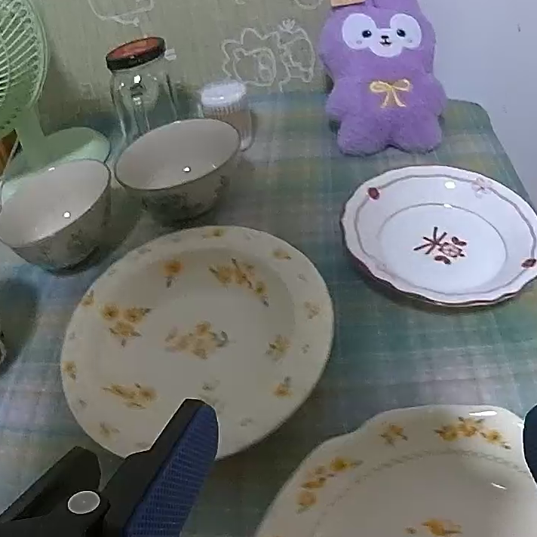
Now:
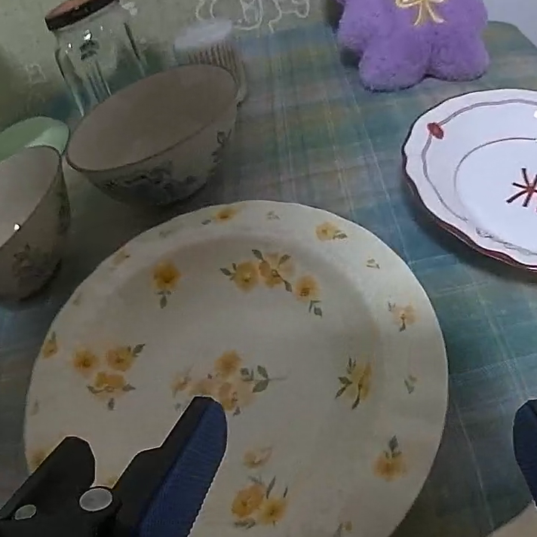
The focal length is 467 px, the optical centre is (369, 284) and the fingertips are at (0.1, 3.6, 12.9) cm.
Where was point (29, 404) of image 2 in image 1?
[68, 334]
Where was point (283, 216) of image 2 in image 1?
[255, 239]
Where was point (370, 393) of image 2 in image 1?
[284, 353]
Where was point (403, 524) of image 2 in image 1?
[284, 426]
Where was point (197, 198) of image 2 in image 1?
[202, 218]
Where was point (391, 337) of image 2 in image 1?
[301, 321]
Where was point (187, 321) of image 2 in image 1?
[182, 298]
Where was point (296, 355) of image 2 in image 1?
[246, 328]
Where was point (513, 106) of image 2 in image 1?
[439, 179]
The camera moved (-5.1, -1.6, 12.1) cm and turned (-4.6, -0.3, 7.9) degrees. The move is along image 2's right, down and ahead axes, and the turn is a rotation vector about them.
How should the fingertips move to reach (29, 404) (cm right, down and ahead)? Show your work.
Same point in image 1: (68, 334)
Lens distortion: too large to triangulate
Estimated depth: about 18.3 cm
Right of the camera: about -17.1 cm
Down from the camera: about 6.1 cm
Offset = (right, down, depth) - fingertips = (-17.1, 6.1, 18.3) - (0.1, 3.6, 12.9) = (-17.2, 2.5, 5.4) cm
Between the fingers? no
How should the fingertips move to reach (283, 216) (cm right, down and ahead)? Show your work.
Same point in image 1: (255, 239)
Lens distortion: too large to triangulate
Estimated depth: about 24.1 cm
Right of the camera = (x - centre x) * depth / focal length = (283 - 369) * 24.1 / 467 = -4.4 cm
Down from the camera = (y - centre y) * depth / focal length = (216 - 284) * 24.1 / 467 = -3.5 cm
Offset = (right, down, depth) - fingertips = (-4.4, -3.5, 24.1) - (0.1, 3.6, 12.9) = (-4.5, -7.1, 11.2) cm
Between the fingers? no
